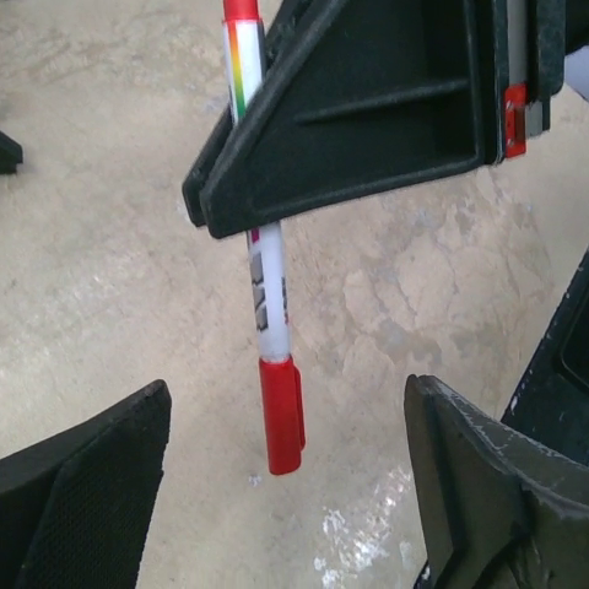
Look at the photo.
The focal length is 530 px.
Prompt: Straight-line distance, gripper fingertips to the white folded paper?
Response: can't see any white folded paper

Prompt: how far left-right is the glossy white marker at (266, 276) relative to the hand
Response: 0.8cm left

